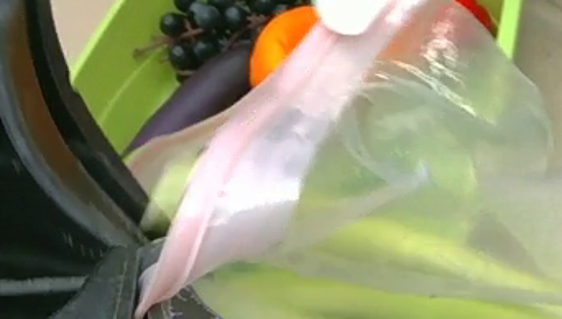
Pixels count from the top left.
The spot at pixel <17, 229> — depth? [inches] Approximately 6.4 in
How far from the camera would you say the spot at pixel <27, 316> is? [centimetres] Approximately 17.8 cm
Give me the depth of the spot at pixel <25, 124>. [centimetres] Approximately 14.5 cm
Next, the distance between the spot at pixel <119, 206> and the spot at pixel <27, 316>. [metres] Approximately 0.036 m
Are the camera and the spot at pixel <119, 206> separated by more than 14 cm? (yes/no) Yes
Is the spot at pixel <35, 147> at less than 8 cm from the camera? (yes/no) No
